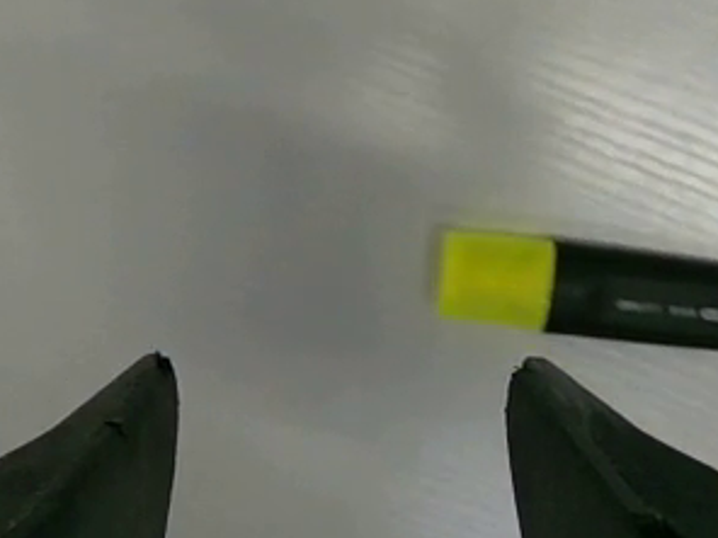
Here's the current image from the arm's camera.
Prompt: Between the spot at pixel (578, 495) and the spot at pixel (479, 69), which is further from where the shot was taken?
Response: The spot at pixel (479, 69).

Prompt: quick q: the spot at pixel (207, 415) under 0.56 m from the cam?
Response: Yes.

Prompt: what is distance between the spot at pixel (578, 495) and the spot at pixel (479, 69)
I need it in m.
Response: 0.195 m.

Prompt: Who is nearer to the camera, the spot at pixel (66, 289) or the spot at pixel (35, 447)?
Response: The spot at pixel (35, 447).

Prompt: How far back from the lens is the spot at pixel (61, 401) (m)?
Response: 0.316 m.

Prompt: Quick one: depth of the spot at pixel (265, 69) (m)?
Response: 0.288 m.

